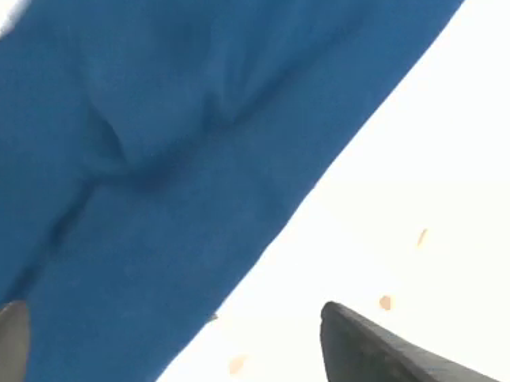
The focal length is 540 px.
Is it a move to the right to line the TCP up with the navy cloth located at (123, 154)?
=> nope
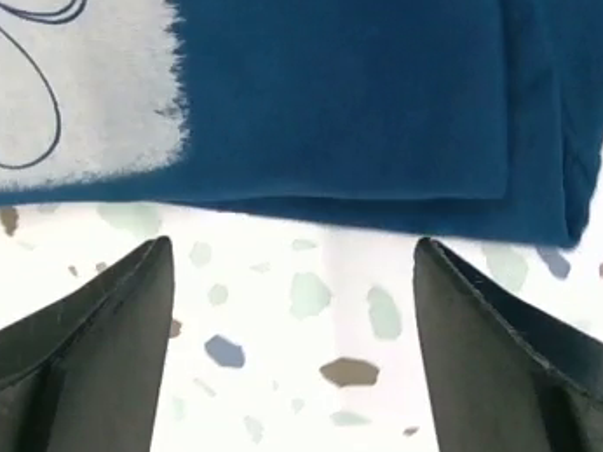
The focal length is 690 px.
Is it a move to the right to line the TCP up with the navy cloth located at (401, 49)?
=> yep
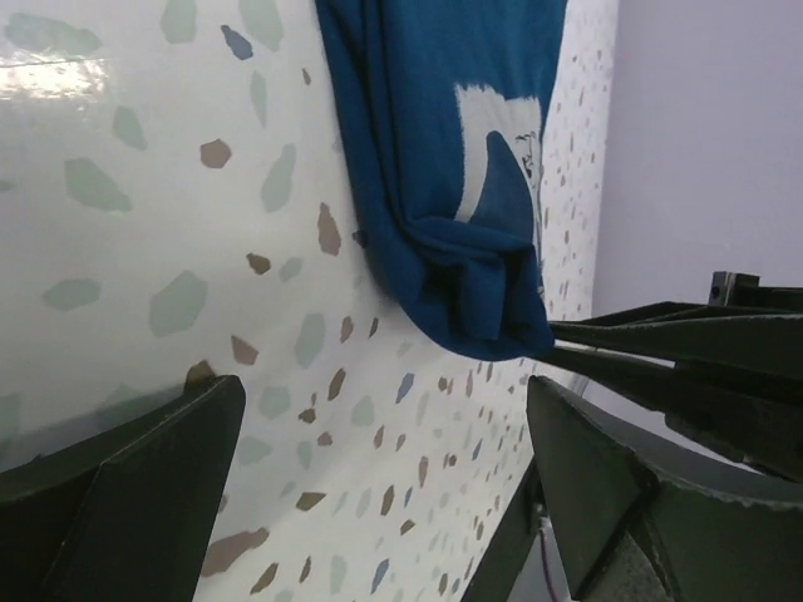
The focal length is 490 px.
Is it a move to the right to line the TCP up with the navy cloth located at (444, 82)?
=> yep
